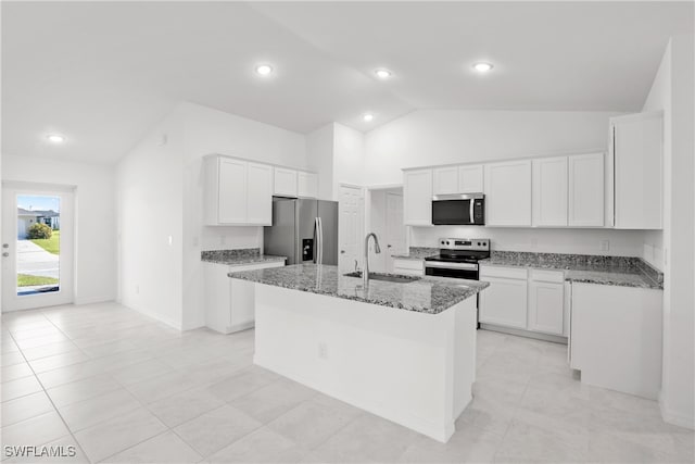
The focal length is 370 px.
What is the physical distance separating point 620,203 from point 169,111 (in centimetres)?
519

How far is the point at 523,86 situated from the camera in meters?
3.85

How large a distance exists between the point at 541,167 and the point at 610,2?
253cm

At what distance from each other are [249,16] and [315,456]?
3.54m

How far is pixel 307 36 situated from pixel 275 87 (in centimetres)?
120

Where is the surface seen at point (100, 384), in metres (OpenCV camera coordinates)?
(-2.11, 1.30, 3.13)

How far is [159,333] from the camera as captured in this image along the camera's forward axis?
15.1 ft

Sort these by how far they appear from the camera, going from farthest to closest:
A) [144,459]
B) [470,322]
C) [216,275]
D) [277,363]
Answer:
1. [216,275]
2. [277,363]
3. [470,322]
4. [144,459]

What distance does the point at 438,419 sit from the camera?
231cm

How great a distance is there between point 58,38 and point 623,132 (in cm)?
487

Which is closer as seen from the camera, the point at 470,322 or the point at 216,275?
the point at 470,322

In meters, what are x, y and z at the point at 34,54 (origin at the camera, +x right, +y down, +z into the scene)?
(-2.90, -1.64, 3.39)

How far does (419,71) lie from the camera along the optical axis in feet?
12.7

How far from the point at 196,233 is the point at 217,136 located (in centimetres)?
138

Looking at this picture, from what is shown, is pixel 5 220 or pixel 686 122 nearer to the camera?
pixel 686 122

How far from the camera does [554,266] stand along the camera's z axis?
464 cm

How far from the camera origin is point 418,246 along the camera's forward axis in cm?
590

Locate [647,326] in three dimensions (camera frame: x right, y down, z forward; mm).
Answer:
(2345, 738, 2857)

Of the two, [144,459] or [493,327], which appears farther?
[493,327]

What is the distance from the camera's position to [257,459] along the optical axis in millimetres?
2119

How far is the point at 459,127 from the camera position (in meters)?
5.51

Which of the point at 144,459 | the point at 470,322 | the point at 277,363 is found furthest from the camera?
the point at 277,363

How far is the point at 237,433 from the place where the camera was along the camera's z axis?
2385 millimetres
